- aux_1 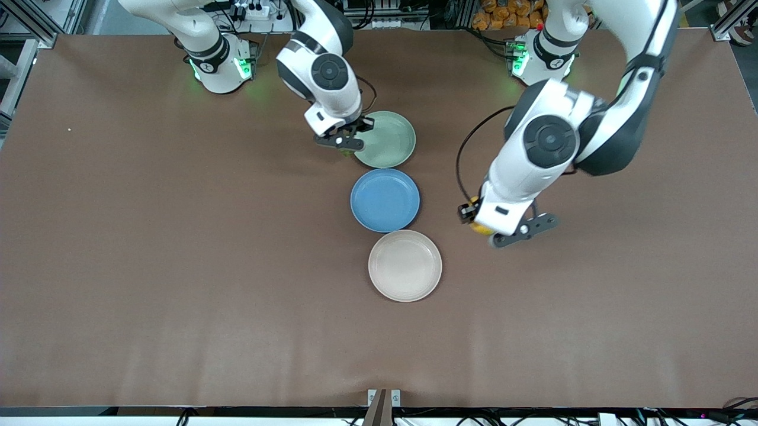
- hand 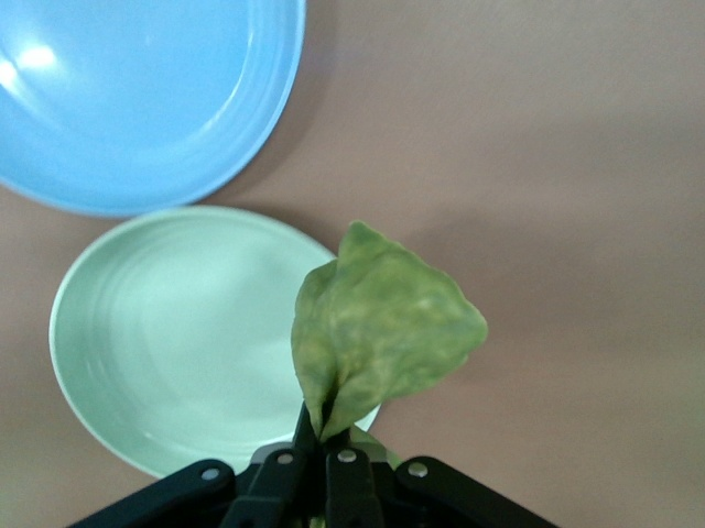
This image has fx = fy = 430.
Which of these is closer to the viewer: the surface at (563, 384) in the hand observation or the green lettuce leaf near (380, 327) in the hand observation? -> Looks like the green lettuce leaf near (380, 327) in the hand observation.
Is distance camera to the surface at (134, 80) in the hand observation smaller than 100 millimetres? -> no
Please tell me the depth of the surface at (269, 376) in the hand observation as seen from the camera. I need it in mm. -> The surface at (269, 376) in the hand observation sits about 282 millimetres away.
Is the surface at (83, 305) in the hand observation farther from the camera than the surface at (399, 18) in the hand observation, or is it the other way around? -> The surface at (83, 305) in the hand observation, by depth.
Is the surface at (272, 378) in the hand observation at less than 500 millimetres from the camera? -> yes
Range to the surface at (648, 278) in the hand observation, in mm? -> 262 millimetres or so.
